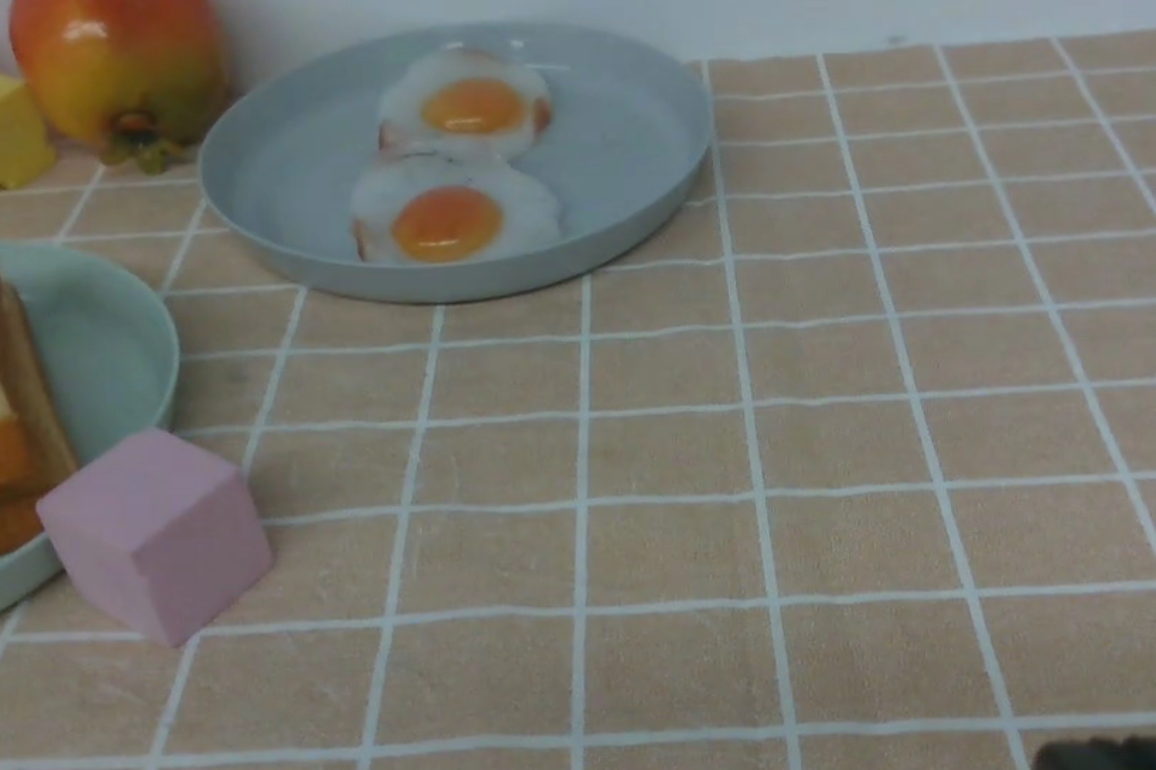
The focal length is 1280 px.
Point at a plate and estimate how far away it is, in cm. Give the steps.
Pixel: (619, 153)
Opposite edges: (204, 190), (712, 136)
Span in pixels = sqrt((712 - 204)^2 + (190 - 136)^2) = 511 px
Real span ≈ 18.5 cm
Depth = focal length * real span / span in pixels = 1280 * 18.5 / 511 = 46.3 cm
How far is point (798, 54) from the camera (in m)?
0.544
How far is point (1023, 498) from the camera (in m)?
0.337
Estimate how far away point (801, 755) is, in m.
0.282
